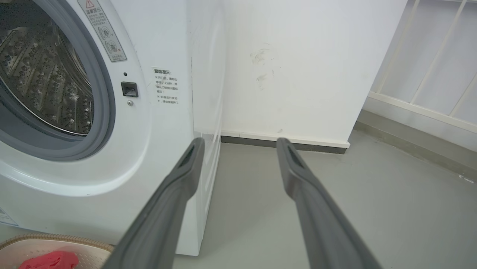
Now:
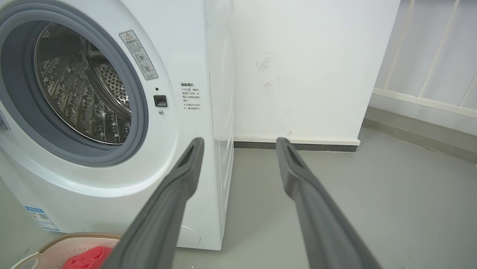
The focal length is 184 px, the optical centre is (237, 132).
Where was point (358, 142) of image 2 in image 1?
[348, 145]
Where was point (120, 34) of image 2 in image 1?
[78, 0]
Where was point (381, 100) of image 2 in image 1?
[373, 103]
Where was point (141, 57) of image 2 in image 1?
[106, 32]
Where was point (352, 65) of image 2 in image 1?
[350, 65]
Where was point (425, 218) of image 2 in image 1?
[409, 227]
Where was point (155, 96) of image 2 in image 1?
[122, 83]
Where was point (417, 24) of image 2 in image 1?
[417, 28]
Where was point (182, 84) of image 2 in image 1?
[155, 71]
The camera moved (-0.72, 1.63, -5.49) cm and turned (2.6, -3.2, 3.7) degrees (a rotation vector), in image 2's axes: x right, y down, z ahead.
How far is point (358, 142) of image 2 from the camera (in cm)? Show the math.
Match in image 1: (348, 145)
Lens distortion: small
With the camera's turn undone = (348, 145) rotated by (-2.6, 3.2, -3.7) degrees = (364, 146)
Parallax in x = 364 - 358 = 6 px, too small to triangulate
Estimated depth ≈ 101.6 cm
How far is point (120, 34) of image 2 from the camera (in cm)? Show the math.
Match in image 1: (78, 0)
Lens distortion: too large to triangulate
Estimated depth ≈ 29.9 cm
